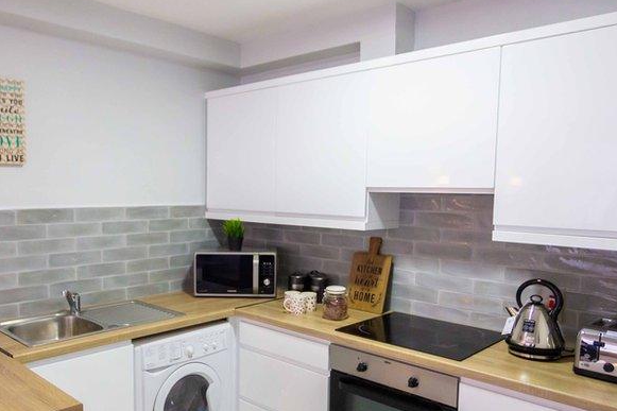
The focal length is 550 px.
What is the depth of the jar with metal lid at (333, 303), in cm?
274.8
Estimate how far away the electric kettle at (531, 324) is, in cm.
216.2
